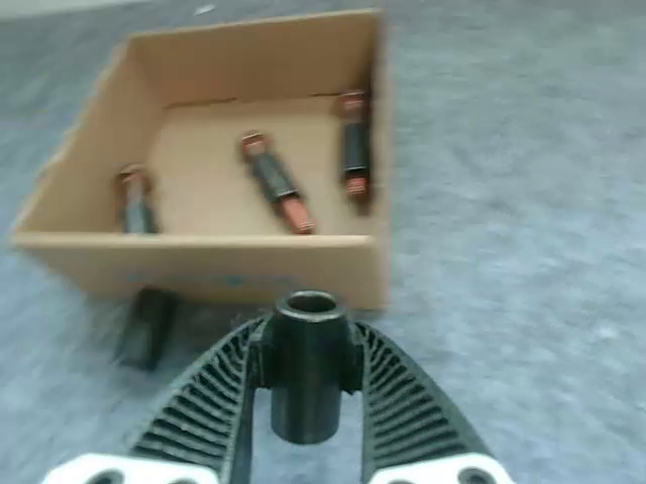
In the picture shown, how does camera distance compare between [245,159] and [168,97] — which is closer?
[245,159]

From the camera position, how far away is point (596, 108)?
0.821 ft

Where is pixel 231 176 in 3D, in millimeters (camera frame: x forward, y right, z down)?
(264, -60, -38)

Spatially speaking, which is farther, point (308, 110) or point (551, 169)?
point (308, 110)

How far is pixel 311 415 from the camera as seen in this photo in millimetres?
116

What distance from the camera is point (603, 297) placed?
191mm

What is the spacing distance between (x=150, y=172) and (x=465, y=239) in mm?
188

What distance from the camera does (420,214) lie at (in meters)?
0.23

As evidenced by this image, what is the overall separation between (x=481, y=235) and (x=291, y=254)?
9.8cm

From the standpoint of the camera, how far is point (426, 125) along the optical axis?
0.868ft

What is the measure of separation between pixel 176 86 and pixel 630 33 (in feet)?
0.94

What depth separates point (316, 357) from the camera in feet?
0.36

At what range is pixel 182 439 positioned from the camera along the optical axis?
0.08 meters

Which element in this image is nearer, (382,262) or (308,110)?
(382,262)

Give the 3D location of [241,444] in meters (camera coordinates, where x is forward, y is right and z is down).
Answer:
(0.086, -0.017, 0.038)

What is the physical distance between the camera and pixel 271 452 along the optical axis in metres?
0.18

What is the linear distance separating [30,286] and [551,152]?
283mm

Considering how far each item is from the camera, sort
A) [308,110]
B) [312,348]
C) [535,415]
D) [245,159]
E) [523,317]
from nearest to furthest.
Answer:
[312,348] < [535,415] < [523,317] < [245,159] < [308,110]

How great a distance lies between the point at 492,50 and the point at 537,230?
141 millimetres

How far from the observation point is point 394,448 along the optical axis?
81mm

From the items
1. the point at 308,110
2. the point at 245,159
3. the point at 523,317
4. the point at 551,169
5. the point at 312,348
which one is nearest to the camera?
the point at 312,348

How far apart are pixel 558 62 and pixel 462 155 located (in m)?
0.10

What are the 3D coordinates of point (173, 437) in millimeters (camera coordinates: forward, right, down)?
(81, -28, 34)
